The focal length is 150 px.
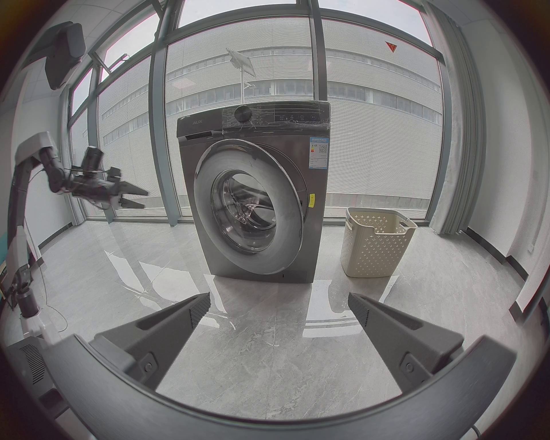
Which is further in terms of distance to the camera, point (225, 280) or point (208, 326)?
point (225, 280)

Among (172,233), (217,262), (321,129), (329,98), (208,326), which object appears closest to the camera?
(321,129)

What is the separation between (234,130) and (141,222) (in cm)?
197.9

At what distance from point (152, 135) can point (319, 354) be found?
1.929 metres

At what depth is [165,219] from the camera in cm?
150.2

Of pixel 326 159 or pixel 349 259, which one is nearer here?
pixel 326 159

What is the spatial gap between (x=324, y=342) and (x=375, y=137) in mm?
1455

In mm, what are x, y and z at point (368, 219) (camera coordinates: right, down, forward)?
(579, -3, 848)

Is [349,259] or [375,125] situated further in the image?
[375,125]

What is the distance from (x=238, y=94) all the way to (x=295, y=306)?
1.548m

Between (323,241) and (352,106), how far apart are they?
3.624 ft

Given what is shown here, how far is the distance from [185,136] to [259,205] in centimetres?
40.8

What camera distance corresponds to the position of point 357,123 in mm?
979

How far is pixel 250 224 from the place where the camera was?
2.118 ft

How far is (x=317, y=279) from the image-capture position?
0.796 metres

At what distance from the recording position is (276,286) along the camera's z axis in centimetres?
76.5

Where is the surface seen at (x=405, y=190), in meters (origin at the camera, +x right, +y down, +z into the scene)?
(1.310, -0.298, 1.204)

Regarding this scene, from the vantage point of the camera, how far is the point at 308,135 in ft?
1.485

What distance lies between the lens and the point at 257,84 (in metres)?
0.945

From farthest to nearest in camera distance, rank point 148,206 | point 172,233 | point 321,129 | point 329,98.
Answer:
point 148,206 → point 172,233 → point 329,98 → point 321,129

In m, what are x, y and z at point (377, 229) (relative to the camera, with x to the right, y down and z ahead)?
(0.662, 0.059, 0.860)

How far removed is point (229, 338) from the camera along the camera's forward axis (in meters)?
0.501

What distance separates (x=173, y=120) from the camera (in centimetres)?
109.1
